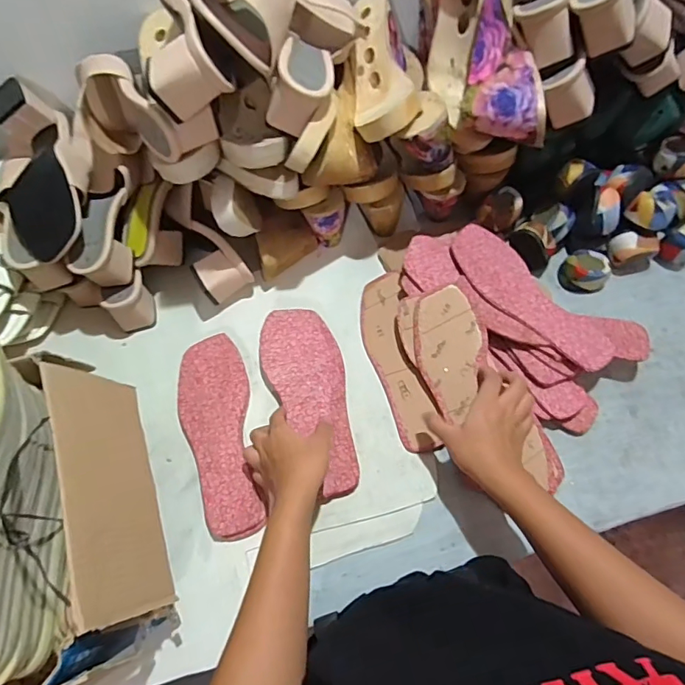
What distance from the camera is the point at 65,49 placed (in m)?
0.622

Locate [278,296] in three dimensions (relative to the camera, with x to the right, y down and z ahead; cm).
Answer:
(-8.8, -6.3, 68.0)

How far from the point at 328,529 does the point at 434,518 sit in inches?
4.75

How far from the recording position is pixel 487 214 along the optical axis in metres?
0.662

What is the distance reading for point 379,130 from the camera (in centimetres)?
52.9

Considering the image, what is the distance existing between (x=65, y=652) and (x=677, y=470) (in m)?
0.632

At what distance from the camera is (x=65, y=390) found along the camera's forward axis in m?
0.451

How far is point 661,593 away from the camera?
1.151 feet

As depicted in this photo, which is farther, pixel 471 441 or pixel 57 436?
pixel 471 441

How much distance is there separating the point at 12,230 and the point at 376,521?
54.0 centimetres

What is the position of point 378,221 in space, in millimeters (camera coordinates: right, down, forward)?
(50, -164, 664)

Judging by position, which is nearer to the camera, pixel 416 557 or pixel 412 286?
pixel 416 557

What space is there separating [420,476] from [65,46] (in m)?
0.677

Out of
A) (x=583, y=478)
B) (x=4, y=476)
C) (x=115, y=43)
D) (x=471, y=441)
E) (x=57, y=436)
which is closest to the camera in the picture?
(x=4, y=476)

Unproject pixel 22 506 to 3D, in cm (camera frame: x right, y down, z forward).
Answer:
(-24.9, 12.8, 38.3)

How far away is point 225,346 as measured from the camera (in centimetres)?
63.1

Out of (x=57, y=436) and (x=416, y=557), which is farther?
(x=416, y=557)

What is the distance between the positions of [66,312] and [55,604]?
1.325 ft

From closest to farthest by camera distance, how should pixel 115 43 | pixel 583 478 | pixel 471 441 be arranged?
1. pixel 471 441
2. pixel 583 478
3. pixel 115 43

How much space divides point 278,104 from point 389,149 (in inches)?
8.25

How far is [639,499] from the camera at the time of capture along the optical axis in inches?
21.29

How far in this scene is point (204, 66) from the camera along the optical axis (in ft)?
1.395

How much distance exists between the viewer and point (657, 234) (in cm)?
66.5
